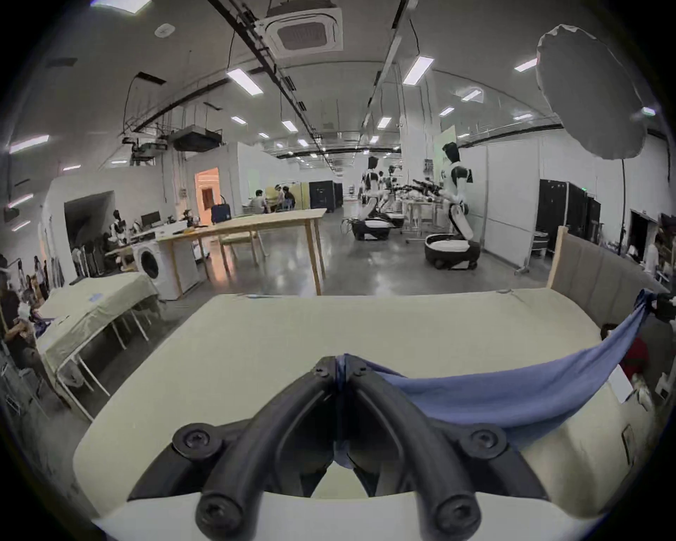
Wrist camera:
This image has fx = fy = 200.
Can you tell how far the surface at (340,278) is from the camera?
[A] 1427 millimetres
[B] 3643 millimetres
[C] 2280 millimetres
C

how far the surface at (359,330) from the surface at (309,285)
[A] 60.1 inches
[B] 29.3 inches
A

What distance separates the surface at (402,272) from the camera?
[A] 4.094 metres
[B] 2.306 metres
B

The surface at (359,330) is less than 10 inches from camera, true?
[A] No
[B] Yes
A

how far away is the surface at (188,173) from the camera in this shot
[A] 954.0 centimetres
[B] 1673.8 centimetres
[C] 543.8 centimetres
C

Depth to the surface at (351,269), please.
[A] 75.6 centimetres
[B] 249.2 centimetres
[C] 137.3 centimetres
B

